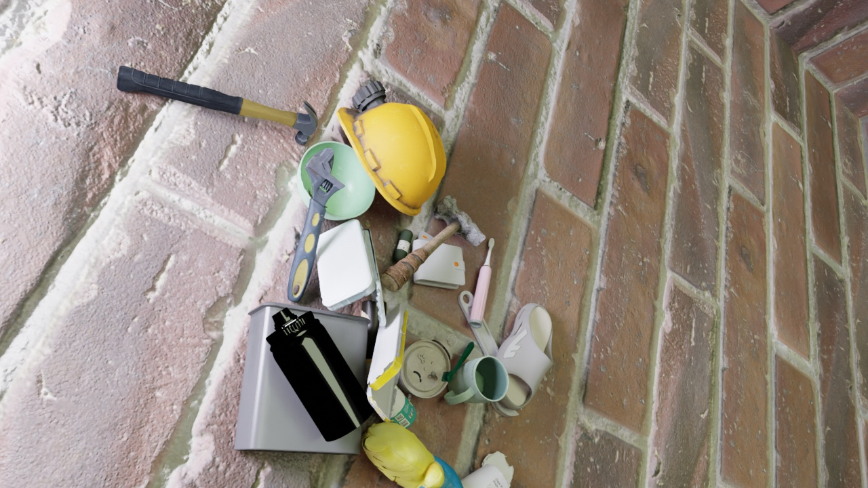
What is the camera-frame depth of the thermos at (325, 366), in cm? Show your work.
Edge pixels: (280, 310), (355, 430)
Physical size across the line of sight: about 21.1 cm
Apparent size = sqrt((355 - 280)^2 + (430 - 310)^2) = 142 px
Focal length: about 620 px
Distance = focal length * physical size / apparent size = 620 * 21.1 / 142 = 92.1 cm
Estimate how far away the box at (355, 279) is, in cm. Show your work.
Edge pixels: (365, 229), (380, 326)
Physical size across the line of sight: about 17.3 cm
Apparent size = sqrt((380 - 365)^2 + (326 - 229)^2) = 98 px
Distance = focal length * physical size / apparent size = 620 * 17.3 / 98 = 109.4 cm
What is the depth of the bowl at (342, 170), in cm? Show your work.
Edge pixels: (336, 141), (336, 220)
Physical size across the line of sight: about 14.7 cm
Apparent size = 220 - 141 = 79 px
Distance = focal length * physical size / apparent size = 620 * 14.7 / 79 = 115.4 cm
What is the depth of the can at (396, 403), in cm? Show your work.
Edge pixels: (367, 386), (413, 422)
Physical size across the line of sight: about 10.1 cm
Apparent size = sqrt((413 - 367)^2 + (422 - 386)^2) = 58 px
Distance = focal length * physical size / apparent size = 620 * 10.1 / 58 = 108.0 cm
